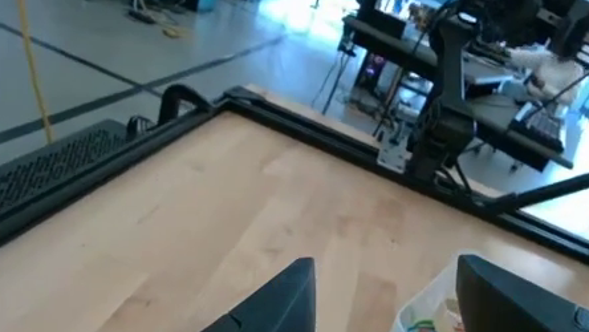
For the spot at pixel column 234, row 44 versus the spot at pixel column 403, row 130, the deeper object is the spot at pixel column 234, row 44.
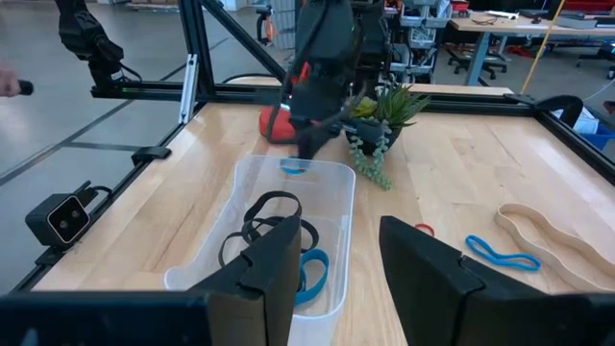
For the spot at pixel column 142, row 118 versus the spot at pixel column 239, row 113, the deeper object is the spot at pixel column 142, row 118.
